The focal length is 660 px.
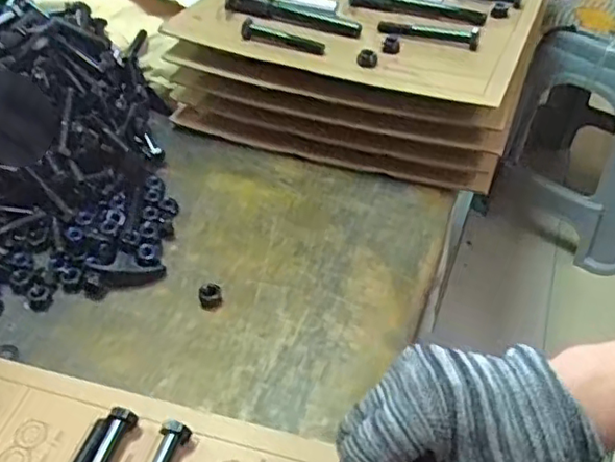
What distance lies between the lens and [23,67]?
53.1 cm

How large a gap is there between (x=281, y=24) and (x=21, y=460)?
41.0 cm

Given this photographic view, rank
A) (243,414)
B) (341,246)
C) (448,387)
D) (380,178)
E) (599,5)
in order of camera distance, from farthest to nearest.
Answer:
1. (599,5)
2. (380,178)
3. (341,246)
4. (243,414)
5. (448,387)

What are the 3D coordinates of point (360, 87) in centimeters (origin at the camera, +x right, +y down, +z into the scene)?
(4.2, -11.6, 53.1)

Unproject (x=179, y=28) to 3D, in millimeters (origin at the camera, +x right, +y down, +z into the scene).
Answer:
(-117, -186, 601)

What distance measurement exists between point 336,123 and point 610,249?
1.30 metres

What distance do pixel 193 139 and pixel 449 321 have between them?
3.831 ft

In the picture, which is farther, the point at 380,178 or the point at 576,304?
the point at 576,304

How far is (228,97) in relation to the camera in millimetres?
583

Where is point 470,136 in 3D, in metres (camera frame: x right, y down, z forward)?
(0.129, -0.075, 0.524)

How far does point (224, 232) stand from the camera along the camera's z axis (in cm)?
52.7

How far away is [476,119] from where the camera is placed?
0.51m

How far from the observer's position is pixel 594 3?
1543 millimetres

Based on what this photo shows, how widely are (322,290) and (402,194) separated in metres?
0.13

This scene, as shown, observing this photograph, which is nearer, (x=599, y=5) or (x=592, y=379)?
(x=592, y=379)

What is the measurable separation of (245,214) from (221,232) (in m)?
0.03

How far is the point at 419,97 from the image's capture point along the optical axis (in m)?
0.52

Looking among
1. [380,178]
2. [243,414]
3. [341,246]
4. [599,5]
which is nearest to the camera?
[243,414]

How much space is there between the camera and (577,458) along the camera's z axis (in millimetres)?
281

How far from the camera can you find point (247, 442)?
1.138 ft

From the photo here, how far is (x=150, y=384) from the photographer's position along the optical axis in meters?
0.42

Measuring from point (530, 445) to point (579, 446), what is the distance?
22mm
